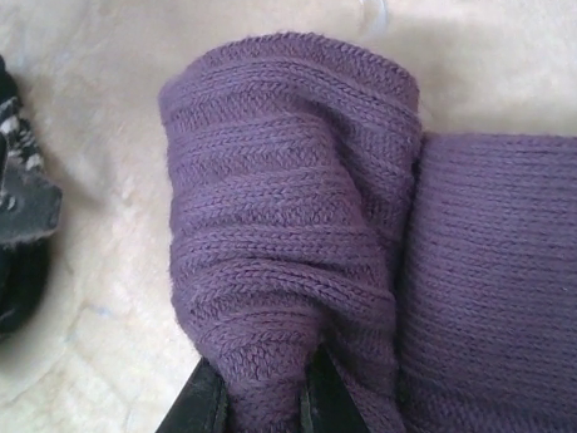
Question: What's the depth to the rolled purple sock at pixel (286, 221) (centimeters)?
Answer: Roughly 8.3 cm.

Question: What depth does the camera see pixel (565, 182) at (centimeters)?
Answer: It's about 8.5 cm away.

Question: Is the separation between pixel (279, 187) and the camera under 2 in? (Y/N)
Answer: N

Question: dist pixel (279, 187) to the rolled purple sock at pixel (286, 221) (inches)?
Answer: I'd say 0.2 in.

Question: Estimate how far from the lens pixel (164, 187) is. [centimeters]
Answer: About 16.5 cm.

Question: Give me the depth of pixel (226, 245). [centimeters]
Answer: Roughly 8.4 cm from the viewpoint.

